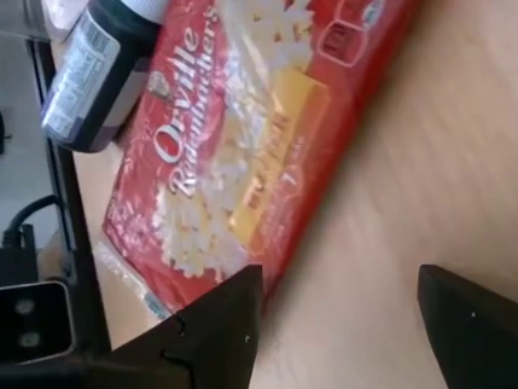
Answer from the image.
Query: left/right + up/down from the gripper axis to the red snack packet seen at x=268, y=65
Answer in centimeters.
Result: left: 2.3 centimeters, then up: 5.6 centimeters
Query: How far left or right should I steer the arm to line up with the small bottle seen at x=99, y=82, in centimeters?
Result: left: 10.4 centimeters
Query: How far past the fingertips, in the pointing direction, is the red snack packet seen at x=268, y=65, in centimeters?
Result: 3.8 centimeters
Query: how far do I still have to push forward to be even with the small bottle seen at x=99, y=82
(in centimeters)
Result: 8.8 centimeters
